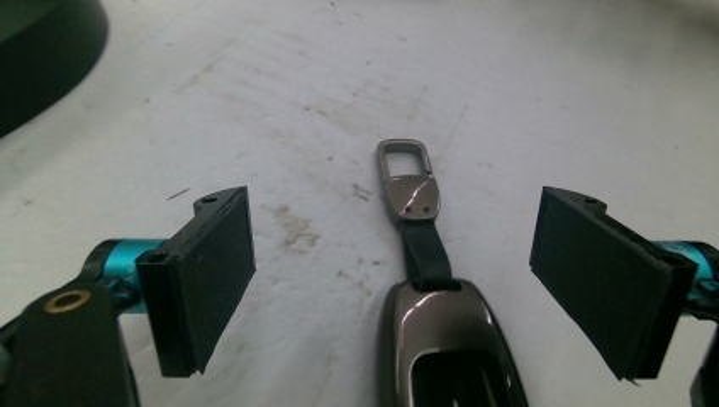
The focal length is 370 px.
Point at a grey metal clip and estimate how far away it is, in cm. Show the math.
Position in the image: (411, 189)
Endpoints: (384, 184), (432, 176)
Size in pixels = sqrt((432 - 384)^2 + (184 - 176)^2) = 49 px
Actual size: about 2.0 cm
Distance from the camera = focal length * actual size / size in pixels = 370 * 2.0 / 49 = 15.1 cm
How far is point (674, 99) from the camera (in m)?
0.21
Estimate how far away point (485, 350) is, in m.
0.10
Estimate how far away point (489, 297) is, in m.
0.13
